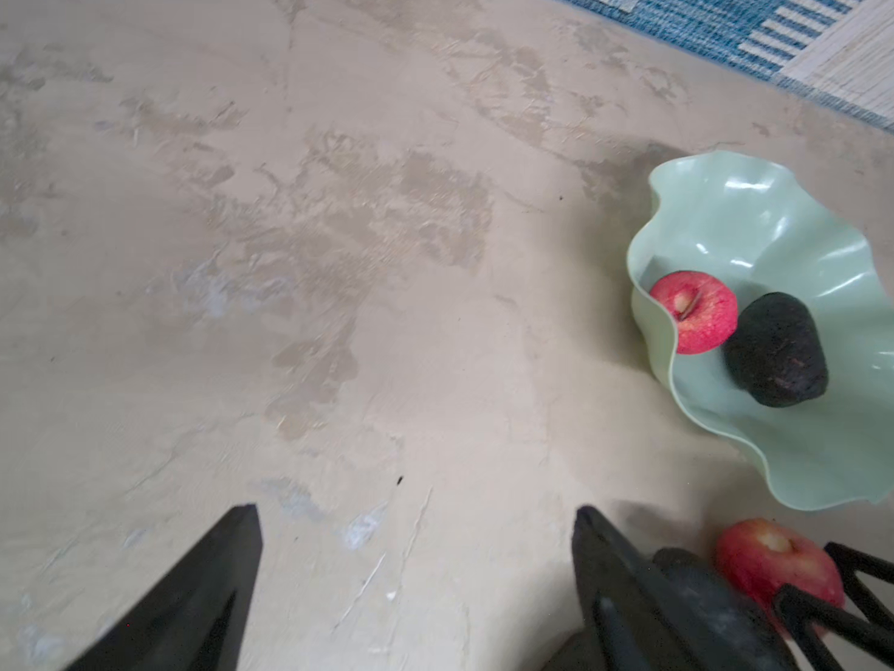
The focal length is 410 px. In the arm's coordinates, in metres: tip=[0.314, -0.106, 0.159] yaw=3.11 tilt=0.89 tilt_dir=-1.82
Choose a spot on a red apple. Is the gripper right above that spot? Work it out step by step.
Red apple: pixel (697, 298)
Going straight down, the gripper lands at: (342, 506)
Error right in the image ~ 0.215 m
Error up in the image ~ 0.112 m
Image right, in the arm's axes = (cos(yaw), sin(yaw)) = (cos(3.11), sin(3.11)) = (-1.000, 0.032)
Image up, in the arm's axes = (-sin(yaw), cos(yaw)) = (-0.032, -1.000)
Move = error right * image right + error up * image up = 0.215 * (-1.000, 0.032) + 0.112 * (-0.032, -1.000) = (-0.219, -0.105) m
Goal = tip + move = (0.314, -0.106) + (-0.219, -0.105) = (0.095, -0.211) m
Distance to move = sqrt((-0.219)**2 + (-0.105)**2) = 0.243 m
Lined up (within 0.02 m)? 0.243 >= 0.02, so no
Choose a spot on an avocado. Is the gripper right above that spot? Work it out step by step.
Avocado: pixel (773, 354)
Going straight down, the gripper lands at: (342, 506)
Error right in the image ~ 0.283 m
Error up in the image ~ 0.085 m
Image right, in the arm's axes = (cos(yaw), sin(yaw)) = (cos(3.11), sin(3.11)) = (-1.000, 0.032)
Image up, in the arm's axes = (-sin(yaw), cos(yaw)) = (-0.032, -1.000)
Move = error right * image right + error up * image up = 0.283 * (-1.000, 0.032) + 0.085 * (-0.032, -1.000) = (-0.286, -0.076) m
Goal = tip + move = (0.314, -0.106) + (-0.286, -0.076) = (0.028, -0.182) m
Distance to move = sqrt((-0.286)**2 + (-0.076)**2) = 0.296 m
Lined up (within 0.02 m)? 0.296 >= 0.02, so no
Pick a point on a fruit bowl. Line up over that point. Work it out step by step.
Fruit bowl: pixel (737, 225)
Going straight down, the gripper lands at: (342, 506)
Error right in the image ~ 0.300 m
Error up in the image ~ 0.188 m
Image right, in the arm's axes = (cos(yaw), sin(yaw)) = (cos(3.11), sin(3.11)) = (-1.000, 0.032)
Image up, in the arm's axes = (-sin(yaw), cos(yaw)) = (-0.032, -1.000)
Move = error right * image right + error up * image up = 0.300 * (-1.000, 0.032) + 0.188 * (-0.032, -1.000) = (-0.306, -0.178) m
Goal = tip + move = (0.314, -0.106) + (-0.306, -0.178) = (0.008, -0.284) m
Distance to move = sqrt((-0.306)**2 + (-0.178)**2) = 0.354 m
Lined up before moving (within 0.02 m)? 0.354 >= 0.02, so no
